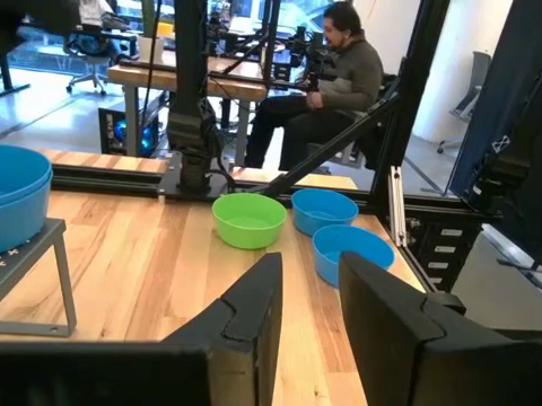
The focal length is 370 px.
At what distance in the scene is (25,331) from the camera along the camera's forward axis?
1.260 ft

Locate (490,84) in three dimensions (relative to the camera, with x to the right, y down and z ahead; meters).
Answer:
(1.447, -0.785, 2.360)

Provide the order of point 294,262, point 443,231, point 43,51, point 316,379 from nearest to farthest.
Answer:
point 316,379 < point 294,262 < point 443,231 < point 43,51

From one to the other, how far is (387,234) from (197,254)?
348mm

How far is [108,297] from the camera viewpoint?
44.4cm

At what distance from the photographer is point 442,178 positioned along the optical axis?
3.157 metres

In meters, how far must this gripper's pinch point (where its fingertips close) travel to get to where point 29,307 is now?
0.430

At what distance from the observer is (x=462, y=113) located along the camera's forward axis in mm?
3447

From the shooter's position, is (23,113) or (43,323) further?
(23,113)

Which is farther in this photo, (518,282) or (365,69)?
(518,282)

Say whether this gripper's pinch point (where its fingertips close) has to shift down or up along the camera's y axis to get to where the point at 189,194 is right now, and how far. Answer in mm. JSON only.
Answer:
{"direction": "up", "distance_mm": 35}

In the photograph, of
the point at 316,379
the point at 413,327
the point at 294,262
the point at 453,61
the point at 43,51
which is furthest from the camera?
the point at 43,51

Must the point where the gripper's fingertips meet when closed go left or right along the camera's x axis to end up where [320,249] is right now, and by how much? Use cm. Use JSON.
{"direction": "right", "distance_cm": 6.3}

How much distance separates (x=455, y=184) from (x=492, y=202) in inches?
84.18

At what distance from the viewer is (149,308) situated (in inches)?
17.12

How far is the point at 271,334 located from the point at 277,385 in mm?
327

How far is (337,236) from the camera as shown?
0.575 metres

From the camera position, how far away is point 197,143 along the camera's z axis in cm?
63.7

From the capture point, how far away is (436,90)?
3538 millimetres

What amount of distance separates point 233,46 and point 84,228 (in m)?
2.313

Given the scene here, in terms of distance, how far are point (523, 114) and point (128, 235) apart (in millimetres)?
703

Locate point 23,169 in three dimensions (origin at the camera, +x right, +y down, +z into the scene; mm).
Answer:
(-224, -30, 333)

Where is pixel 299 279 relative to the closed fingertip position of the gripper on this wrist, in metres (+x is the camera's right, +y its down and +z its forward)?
(0.028, 0.088, 0.409)

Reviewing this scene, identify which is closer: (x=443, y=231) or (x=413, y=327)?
(x=413, y=327)

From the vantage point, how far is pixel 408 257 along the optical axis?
1.967 ft

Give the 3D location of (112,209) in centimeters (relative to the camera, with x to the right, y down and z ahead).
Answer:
(-26.8, 1.1, 62.3)

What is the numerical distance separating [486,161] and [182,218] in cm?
59.1
